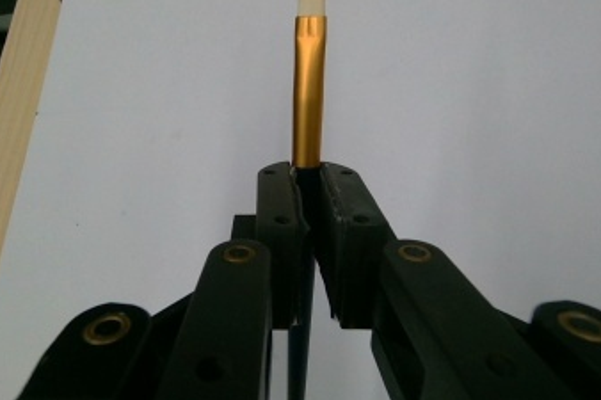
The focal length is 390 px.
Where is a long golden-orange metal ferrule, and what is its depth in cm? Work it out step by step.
Position in the image: (308, 24)
Edges: (306, 168), (310, 17)
Apparent size = √((310 − 306)² + (168 − 17)²) = 151 px
Real size ≈ 3.3 cm
Depth = focal length × real size ÷ apparent size = 390 × 3.3 ÷ 151 = 8.5 cm
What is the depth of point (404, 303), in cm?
6.4
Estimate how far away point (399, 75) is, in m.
0.22
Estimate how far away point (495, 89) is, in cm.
19.9
